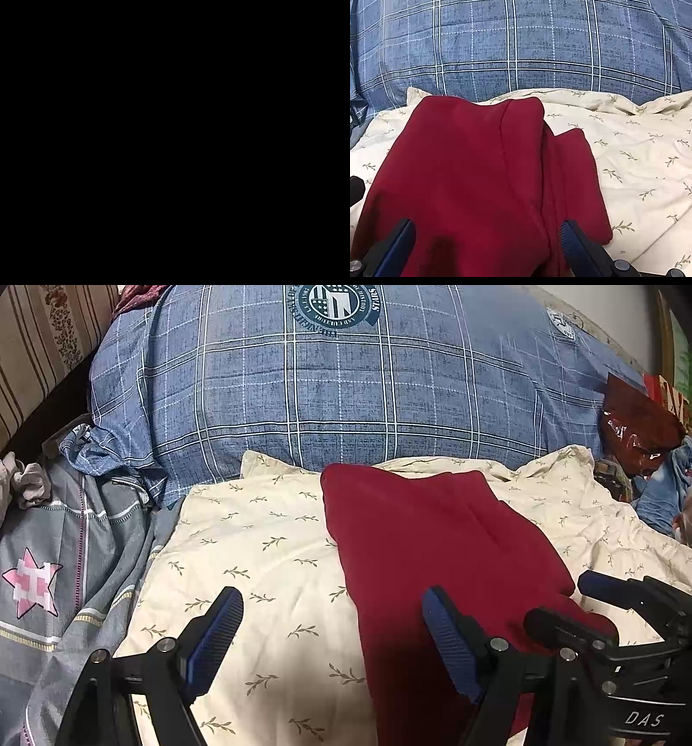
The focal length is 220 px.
Seen from the camera, point column 522, row 259 lies at a depth of 11.8 cm.
The distance from the red garment located at column 478, row 203 to the blue plaid pillow located at column 534, row 27 is 35.2 cm.
Between point column 459, row 100 and point column 364, row 87, the distance is 37.7 cm.
In this photo, of the red garment located at column 478, row 203 and the blue plaid pillow located at column 534, row 27, the one closer to the camera is the red garment.
